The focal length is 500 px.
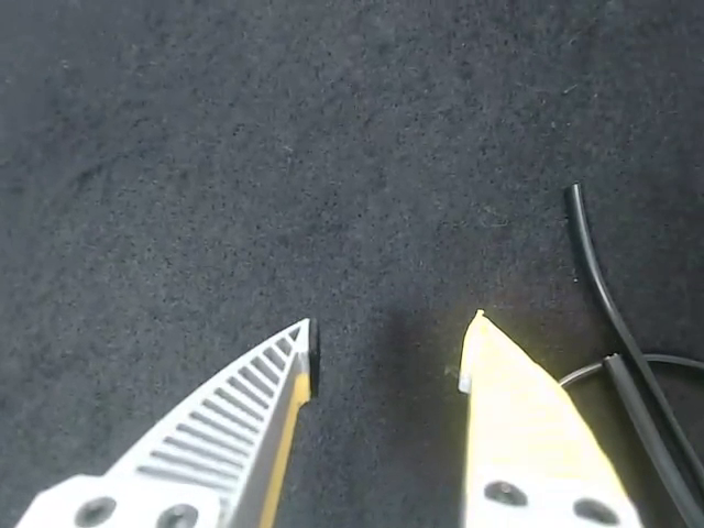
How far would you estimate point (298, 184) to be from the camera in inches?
6.39

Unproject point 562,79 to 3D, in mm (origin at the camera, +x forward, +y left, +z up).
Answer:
(157, -69, 56)

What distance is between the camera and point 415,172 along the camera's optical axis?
0.159 m

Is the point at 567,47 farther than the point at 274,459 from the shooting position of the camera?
Yes

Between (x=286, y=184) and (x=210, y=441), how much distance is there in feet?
0.306

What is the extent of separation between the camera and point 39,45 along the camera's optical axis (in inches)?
6.83

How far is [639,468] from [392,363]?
7.8cm

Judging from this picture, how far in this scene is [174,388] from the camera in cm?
16.1

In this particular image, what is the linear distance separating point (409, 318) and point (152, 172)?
9.7cm

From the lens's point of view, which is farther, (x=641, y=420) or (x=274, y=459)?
(x=641, y=420)

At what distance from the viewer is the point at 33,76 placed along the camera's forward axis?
173mm

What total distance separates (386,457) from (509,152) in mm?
102

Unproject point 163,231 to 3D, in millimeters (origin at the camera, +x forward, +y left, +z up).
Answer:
(165, 58, 9)

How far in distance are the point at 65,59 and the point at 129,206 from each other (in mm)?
56

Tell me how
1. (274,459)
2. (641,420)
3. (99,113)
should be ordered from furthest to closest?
(99,113)
(641,420)
(274,459)

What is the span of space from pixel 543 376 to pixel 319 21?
0.424ft

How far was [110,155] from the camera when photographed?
6.64 inches

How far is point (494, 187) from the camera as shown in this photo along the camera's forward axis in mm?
156

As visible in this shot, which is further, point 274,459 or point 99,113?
point 99,113

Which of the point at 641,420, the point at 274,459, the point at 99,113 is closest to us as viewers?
the point at 274,459

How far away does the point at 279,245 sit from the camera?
0.529 feet

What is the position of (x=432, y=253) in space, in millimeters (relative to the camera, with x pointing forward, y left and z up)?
(157, -29, 1)

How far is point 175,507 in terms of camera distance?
72 millimetres
